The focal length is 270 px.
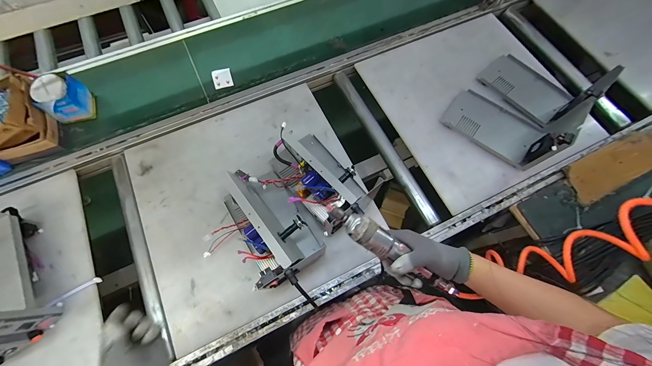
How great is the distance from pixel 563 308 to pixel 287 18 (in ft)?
3.419

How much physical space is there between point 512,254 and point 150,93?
4.273ft

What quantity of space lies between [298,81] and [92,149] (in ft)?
2.159

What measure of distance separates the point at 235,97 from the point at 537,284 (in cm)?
88.4

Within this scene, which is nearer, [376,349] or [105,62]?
[376,349]

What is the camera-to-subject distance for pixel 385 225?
741 mm

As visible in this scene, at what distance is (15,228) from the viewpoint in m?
0.642

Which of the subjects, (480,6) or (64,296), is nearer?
(64,296)

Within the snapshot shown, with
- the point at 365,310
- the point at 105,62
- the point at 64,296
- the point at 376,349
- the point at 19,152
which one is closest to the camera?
the point at 376,349

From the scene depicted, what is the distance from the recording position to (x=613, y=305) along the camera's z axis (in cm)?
70.0

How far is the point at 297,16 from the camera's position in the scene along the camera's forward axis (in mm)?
947

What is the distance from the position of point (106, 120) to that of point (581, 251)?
1.417m

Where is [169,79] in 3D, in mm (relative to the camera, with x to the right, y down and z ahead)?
(-510, -336, 894)

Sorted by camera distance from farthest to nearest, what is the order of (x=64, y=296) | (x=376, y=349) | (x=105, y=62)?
1. (x=105, y=62)
2. (x=64, y=296)
3. (x=376, y=349)

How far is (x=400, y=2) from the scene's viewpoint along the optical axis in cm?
88.9

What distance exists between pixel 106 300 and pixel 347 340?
854mm

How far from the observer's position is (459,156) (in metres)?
0.824

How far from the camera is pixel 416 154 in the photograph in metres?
0.842

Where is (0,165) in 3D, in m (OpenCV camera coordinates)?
(-0.884, -0.048, 0.747)

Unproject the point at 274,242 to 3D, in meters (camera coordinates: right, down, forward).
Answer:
(-0.102, 0.118, 0.545)

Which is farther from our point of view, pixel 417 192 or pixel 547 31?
pixel 547 31

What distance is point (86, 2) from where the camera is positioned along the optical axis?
1.693 feet

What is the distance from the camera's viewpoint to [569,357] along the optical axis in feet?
0.708
